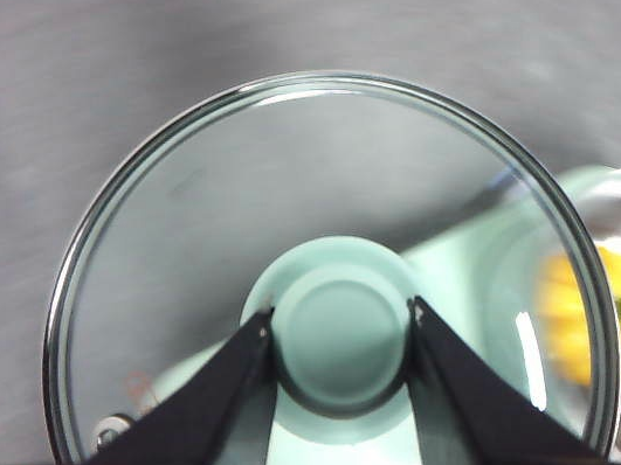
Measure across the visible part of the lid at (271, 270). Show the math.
Physical size ≈ 15.4 cm
Endpoints: (61, 270), (601, 270)
Size in pixels = 601 - 61 = 540 px
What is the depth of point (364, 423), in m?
0.12
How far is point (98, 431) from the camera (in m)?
0.15
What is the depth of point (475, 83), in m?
0.45
